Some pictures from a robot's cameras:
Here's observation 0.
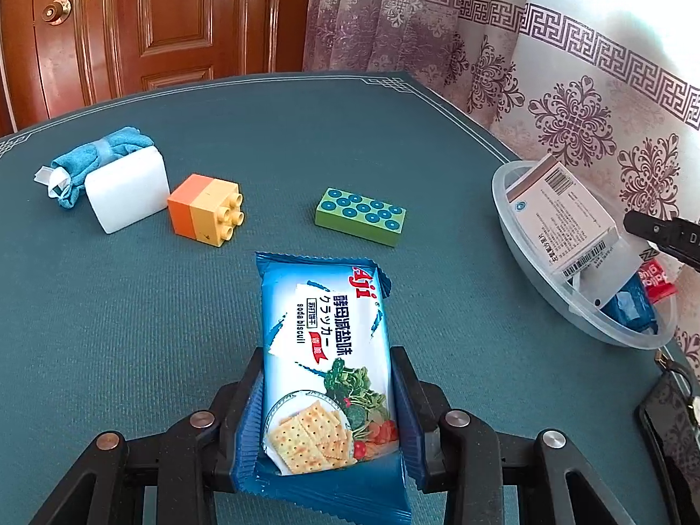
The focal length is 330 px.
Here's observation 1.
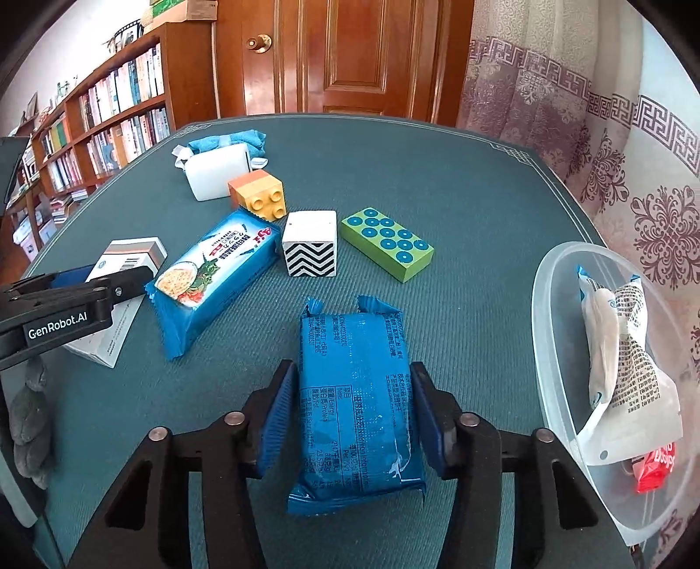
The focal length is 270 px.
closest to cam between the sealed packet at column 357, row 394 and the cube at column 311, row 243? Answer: the sealed packet
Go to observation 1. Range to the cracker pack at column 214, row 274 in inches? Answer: 5.5 in
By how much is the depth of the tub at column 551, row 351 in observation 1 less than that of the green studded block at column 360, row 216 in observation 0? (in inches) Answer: 5.0 in
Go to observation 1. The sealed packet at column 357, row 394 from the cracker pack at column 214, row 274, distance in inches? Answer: 4.0 in
